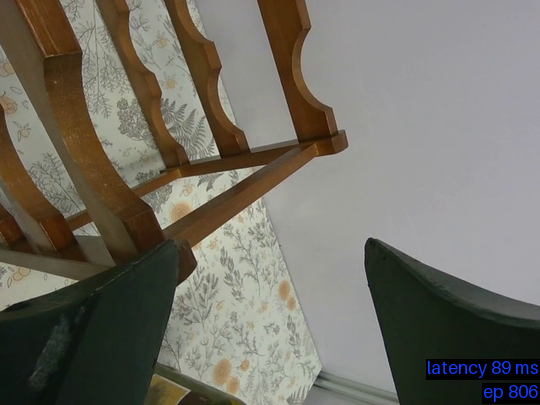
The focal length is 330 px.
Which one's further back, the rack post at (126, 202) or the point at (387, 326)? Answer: My answer is the rack post at (126, 202).
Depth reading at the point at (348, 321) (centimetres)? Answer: Estimated at 66.5 cm.
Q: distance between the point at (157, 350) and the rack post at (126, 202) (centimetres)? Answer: ~6.7 cm
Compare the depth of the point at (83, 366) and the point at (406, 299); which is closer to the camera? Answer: The point at (83, 366), it seems.
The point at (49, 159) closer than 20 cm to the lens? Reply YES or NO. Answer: NO
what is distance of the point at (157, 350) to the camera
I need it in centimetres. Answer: 12.3 cm.
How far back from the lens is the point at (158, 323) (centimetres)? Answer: Somewhere near 12.4 cm.
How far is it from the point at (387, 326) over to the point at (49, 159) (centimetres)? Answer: Straight line: 37.8 cm.
